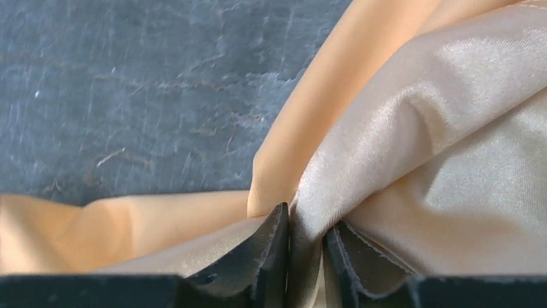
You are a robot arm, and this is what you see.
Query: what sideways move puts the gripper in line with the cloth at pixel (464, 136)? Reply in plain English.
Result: Roughly 5.2 centimetres right.
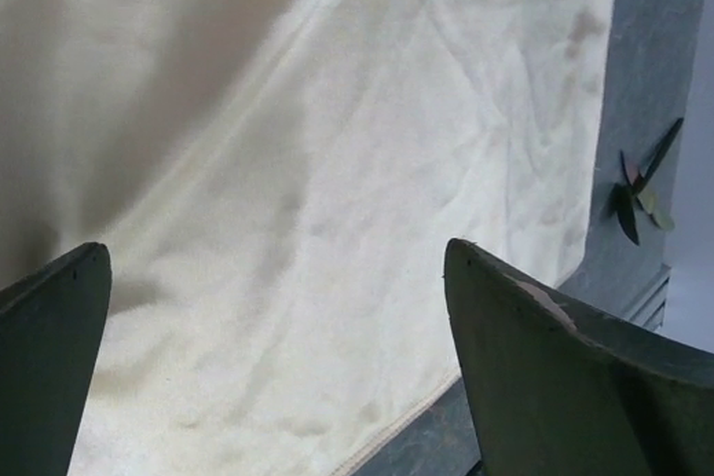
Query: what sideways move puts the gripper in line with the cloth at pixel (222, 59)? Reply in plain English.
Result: Roughly 1.6 centimetres left.
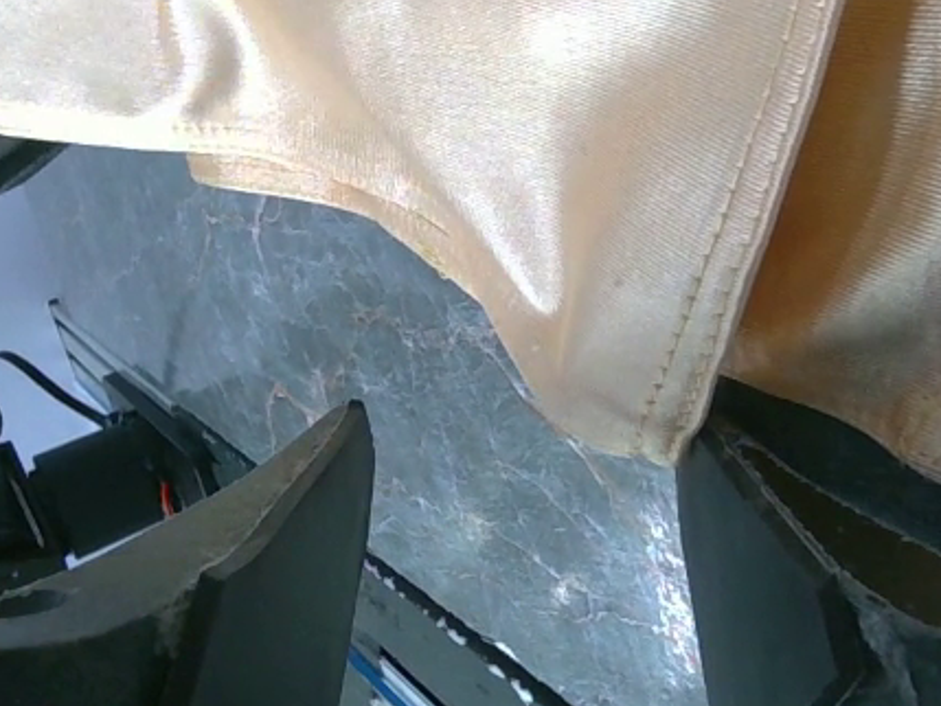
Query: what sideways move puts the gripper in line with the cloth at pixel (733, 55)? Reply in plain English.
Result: Roughly 2.5 centimetres right.
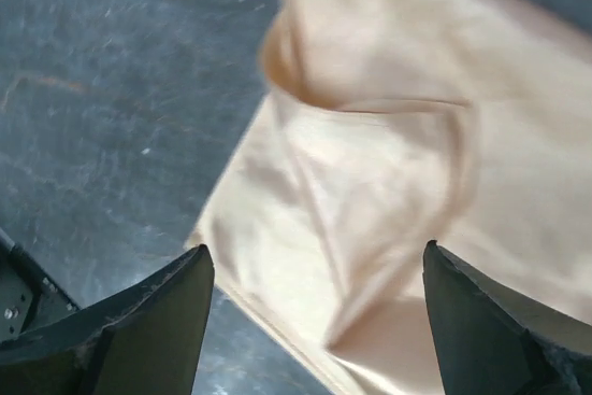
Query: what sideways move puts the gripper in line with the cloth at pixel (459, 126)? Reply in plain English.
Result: Roughly 7.5 centimetres right.
